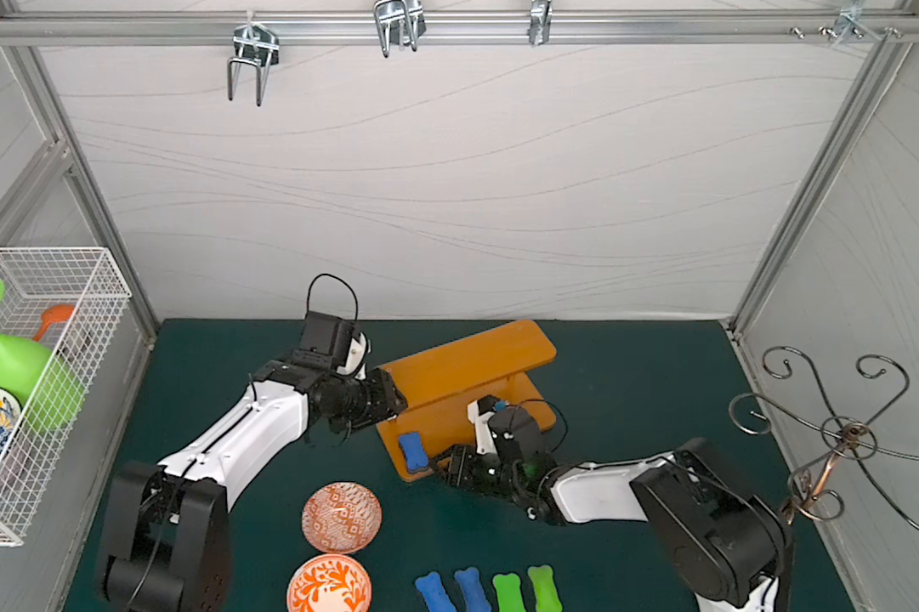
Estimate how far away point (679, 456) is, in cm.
61.4
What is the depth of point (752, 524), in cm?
55.7
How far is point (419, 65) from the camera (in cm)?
88.8
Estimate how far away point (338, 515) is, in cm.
96.0
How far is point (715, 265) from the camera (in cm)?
116.9
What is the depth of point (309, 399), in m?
0.68
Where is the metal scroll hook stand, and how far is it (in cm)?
(752, 413), 69.0 cm
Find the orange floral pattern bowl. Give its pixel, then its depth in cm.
(329, 596), 88.0 cm
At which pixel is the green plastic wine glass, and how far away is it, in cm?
(26, 376), 64.2 cm
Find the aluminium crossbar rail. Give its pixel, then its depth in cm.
(386, 24), 78.0 cm
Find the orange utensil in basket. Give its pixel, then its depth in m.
(50, 315), 0.792 m
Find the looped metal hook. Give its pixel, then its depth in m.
(400, 20), 0.782 m
